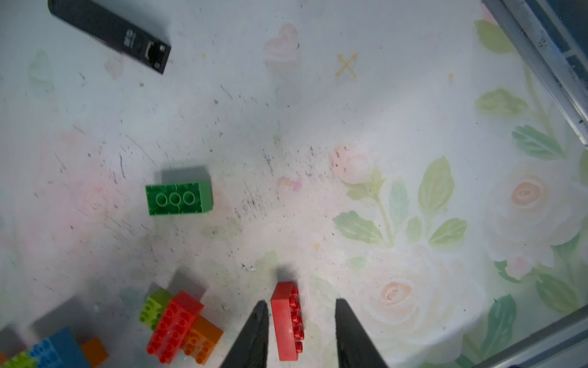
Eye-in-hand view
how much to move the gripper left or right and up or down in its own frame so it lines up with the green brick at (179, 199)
Left by 13.4cm and down by 2.4cm

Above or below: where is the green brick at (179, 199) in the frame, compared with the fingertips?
Above

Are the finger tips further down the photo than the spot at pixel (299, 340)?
No

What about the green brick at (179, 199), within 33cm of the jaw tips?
Yes

